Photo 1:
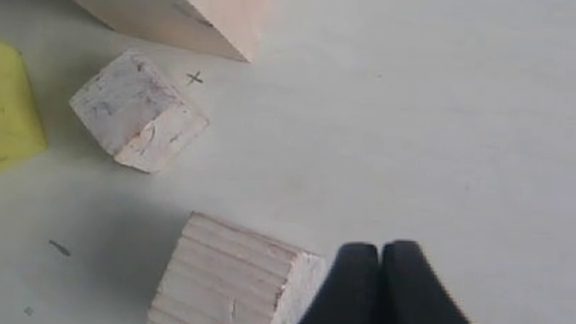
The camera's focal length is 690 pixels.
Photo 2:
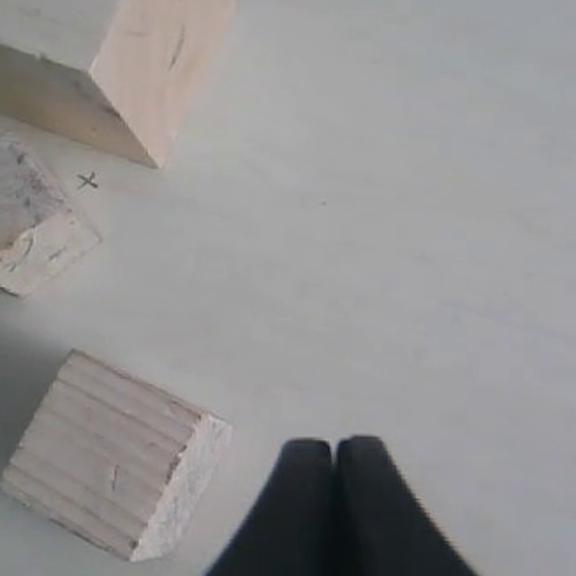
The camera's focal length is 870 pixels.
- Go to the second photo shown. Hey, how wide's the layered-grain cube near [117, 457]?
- The layered-grain cube near [117, 457]: about 6 centimetres.
